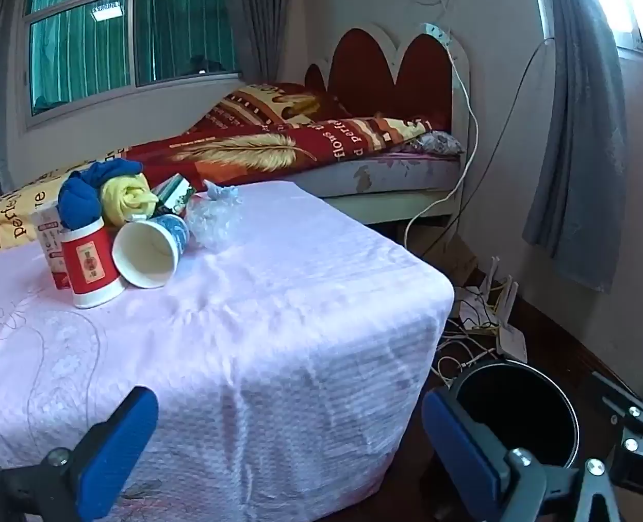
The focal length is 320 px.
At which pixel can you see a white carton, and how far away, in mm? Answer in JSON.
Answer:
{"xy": [48, 241], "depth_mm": 271}

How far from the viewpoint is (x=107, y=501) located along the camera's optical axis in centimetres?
5.4

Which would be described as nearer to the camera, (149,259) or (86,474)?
(86,474)

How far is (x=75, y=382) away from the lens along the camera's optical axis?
0.551ft

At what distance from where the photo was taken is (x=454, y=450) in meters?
0.081

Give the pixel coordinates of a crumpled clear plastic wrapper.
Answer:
(214, 218)

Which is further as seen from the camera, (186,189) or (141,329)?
(186,189)

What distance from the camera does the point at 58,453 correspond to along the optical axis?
52 millimetres

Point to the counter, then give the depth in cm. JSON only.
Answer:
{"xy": [245, 318], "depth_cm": 24.0}

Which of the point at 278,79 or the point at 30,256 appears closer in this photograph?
the point at 30,256

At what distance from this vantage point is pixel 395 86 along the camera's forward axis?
1216 mm

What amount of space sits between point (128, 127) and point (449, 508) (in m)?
2.359

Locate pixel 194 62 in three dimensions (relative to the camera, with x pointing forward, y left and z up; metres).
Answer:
(1.820, 0.851, 1.475)

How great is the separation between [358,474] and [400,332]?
9.83 inches

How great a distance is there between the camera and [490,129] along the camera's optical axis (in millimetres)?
925

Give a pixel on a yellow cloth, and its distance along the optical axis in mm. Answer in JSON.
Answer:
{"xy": [126, 195], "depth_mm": 281}

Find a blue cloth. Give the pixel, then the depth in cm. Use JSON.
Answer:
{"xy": [82, 198], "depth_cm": 24.2}

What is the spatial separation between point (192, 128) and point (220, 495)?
1979 millimetres

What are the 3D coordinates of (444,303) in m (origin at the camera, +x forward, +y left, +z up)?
(0.278, -0.116, -0.037)

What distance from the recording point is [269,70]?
1899mm

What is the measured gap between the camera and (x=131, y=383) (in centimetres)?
17.8

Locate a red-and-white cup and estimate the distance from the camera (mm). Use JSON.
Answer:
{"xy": [93, 267], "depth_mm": 253}

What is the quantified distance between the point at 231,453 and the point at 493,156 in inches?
44.41
